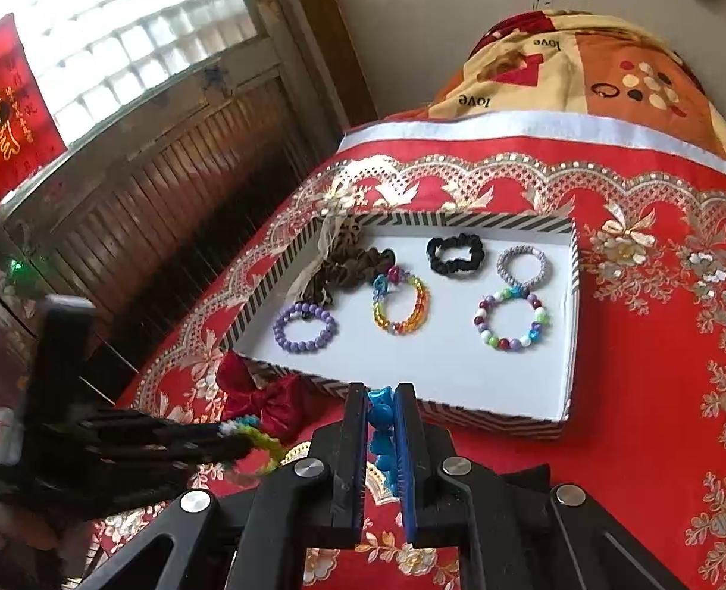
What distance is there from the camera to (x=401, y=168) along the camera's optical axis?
1.738 ft

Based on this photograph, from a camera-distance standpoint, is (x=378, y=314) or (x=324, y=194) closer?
(x=378, y=314)

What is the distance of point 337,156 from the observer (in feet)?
2.073

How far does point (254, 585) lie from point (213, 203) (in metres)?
0.694

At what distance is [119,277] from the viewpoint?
0.512m

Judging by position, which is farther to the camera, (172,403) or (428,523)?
(172,403)

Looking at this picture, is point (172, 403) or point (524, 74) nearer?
point (172, 403)

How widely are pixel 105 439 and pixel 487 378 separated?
0.288 metres

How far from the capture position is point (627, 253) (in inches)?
12.53

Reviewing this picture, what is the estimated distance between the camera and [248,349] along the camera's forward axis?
1.274 ft

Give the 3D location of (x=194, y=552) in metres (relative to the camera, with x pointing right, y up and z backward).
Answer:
(-0.032, -0.048, -0.051)

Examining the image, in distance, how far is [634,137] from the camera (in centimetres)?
35.8

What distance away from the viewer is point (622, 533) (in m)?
0.048

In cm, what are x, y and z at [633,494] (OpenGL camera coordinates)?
(18.7, -13.7, -17.4)

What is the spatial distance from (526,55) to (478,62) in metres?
0.098

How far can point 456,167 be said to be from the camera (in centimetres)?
48.2

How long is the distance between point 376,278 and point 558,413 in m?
0.231

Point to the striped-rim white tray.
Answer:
(568, 331)
